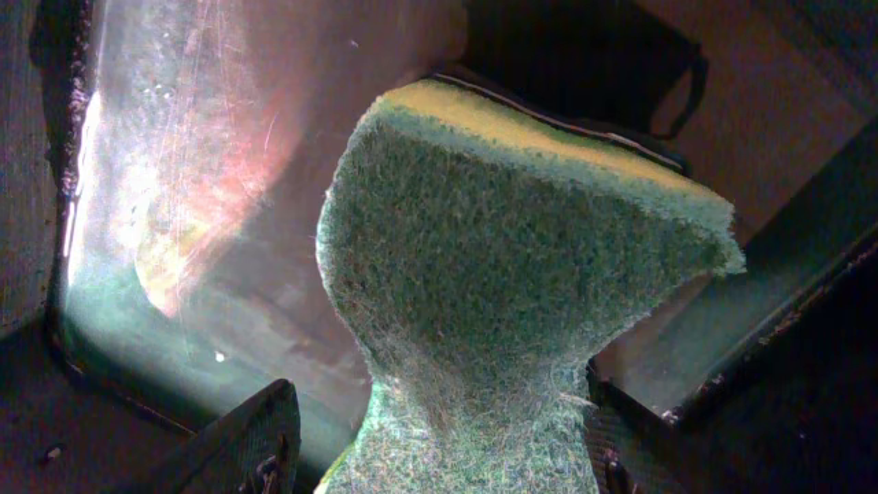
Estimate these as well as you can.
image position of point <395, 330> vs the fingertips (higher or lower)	higher
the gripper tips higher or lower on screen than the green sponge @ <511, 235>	lower
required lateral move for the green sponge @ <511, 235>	right
